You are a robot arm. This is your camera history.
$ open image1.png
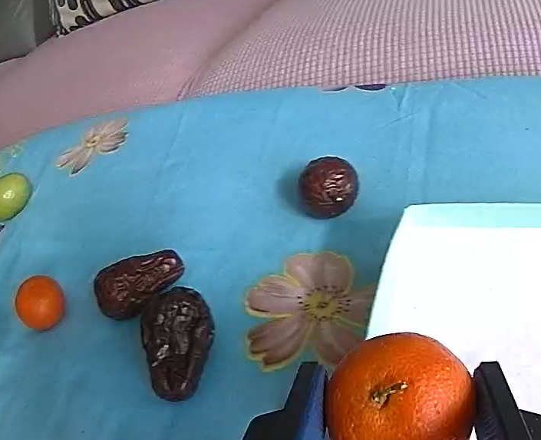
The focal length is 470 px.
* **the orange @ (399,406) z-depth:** 9.5 cm
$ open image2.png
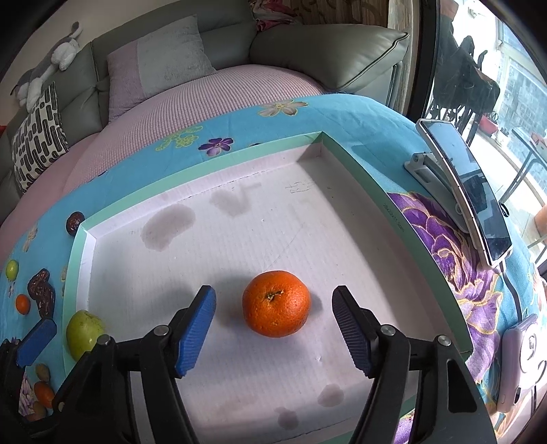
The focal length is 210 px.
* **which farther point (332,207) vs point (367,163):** Point (367,163)
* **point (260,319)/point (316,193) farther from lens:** Point (316,193)
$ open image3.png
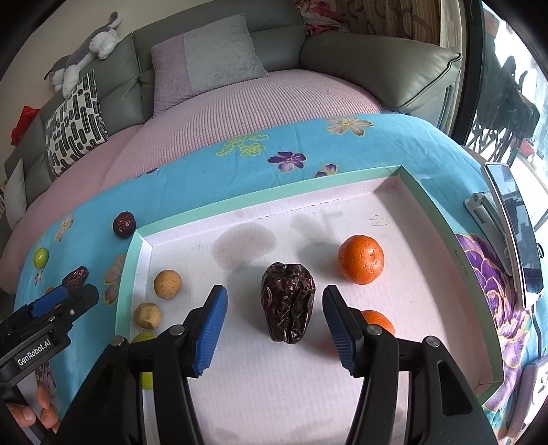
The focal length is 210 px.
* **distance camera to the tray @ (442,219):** 13.9 cm
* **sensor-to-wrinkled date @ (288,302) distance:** 12.5 cm
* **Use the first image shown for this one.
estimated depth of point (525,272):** 19.1 cm
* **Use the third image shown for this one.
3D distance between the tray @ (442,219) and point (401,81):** 38.8 cm
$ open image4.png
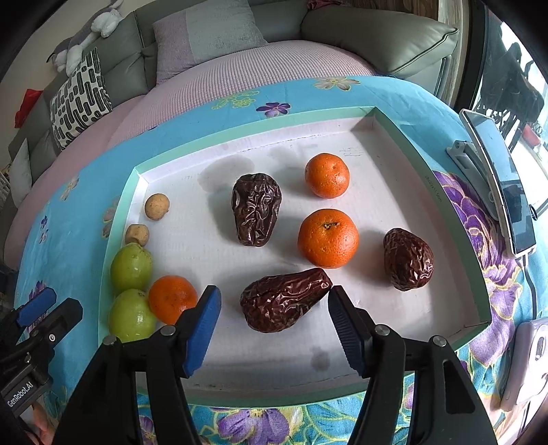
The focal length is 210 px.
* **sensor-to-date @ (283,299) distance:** 10.8 cm
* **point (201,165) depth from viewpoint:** 21.7 cm
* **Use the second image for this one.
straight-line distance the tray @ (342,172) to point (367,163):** 4.3 cm
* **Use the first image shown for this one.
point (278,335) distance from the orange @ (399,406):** 12.7 cm
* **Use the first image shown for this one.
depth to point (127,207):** 33.9 cm
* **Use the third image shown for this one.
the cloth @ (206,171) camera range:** 27.7 cm
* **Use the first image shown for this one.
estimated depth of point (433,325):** 18.9 cm
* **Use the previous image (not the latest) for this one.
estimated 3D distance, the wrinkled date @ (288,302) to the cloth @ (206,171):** 22.0 cm
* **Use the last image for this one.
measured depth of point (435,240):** 13.1 cm
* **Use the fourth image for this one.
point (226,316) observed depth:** 13.7 cm
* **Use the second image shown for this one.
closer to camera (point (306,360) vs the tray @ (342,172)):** Point (306,360)
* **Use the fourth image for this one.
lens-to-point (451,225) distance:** 11.6 cm
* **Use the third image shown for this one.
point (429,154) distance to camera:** 23.2 cm
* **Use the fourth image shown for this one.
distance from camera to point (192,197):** 19.6 cm
